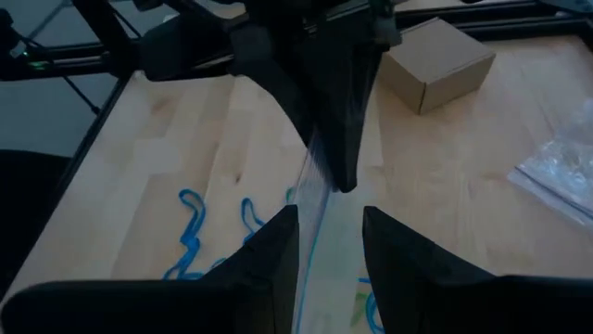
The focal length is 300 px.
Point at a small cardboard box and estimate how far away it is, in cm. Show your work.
Location: (435, 68)
Endpoints: (404, 102), (462, 33)
Apparent span = sqrt((462 - 404)**2 + (102 - 33)**2) = 90 px
Real span ~ 11.8 cm
Distance from the camera = focal length * real span / apparent span = 300 * 11.8 / 90 = 39.3 cm
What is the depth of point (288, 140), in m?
0.399
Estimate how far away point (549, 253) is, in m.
0.276
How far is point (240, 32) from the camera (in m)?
0.136
